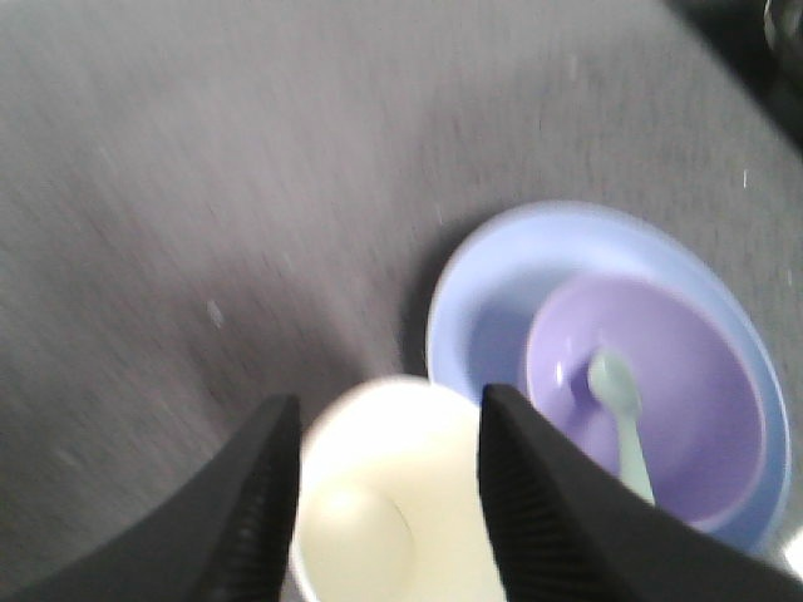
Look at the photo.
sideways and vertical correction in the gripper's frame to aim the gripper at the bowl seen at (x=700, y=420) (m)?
It's 0.176 m right and 0.133 m down.
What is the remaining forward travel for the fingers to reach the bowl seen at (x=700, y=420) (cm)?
19.2 cm forward.
